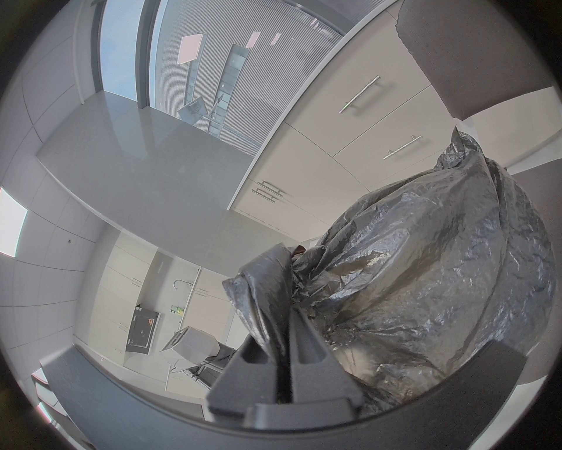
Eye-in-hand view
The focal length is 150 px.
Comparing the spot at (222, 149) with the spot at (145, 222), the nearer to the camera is the spot at (145, 222).
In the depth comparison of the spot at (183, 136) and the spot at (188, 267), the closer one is the spot at (183, 136).
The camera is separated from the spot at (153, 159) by 0.87 m.
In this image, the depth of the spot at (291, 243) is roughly 1.28 m.
